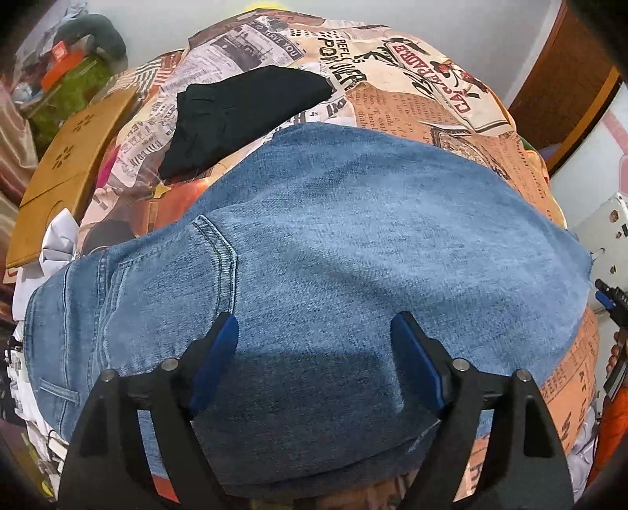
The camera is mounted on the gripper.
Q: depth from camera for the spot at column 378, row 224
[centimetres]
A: Its depth is about 14.1 centimetres.
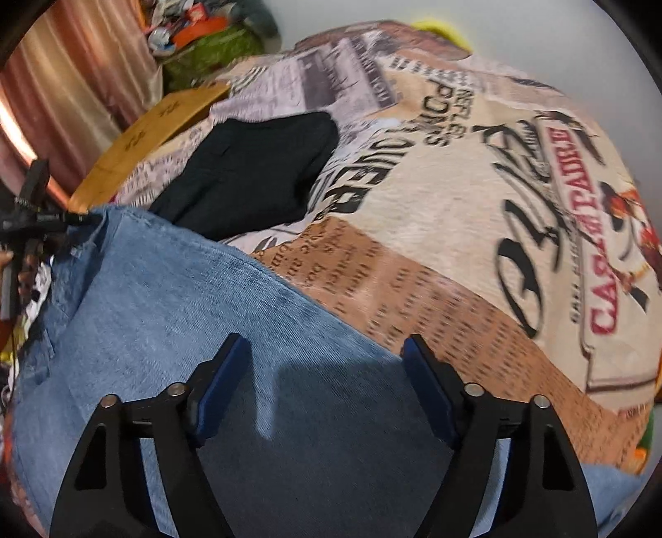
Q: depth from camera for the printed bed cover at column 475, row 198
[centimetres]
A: Its depth is about 14.4 centimetres.
